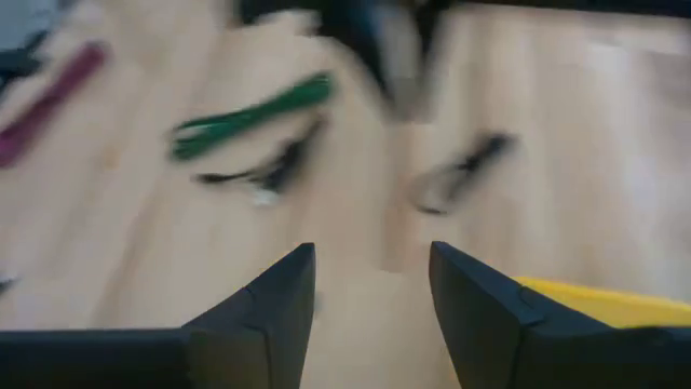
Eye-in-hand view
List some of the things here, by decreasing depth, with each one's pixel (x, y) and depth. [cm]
1. dark pink stick: [73, 79]; 35.8 cm
2. green cable bundle: [192, 138]; 31.9 cm
3. black cable: [450, 180]; 30.5 cm
4. black cable: [272, 177]; 29.5 cm
5. yellow container: [614, 309]; 21.2 cm

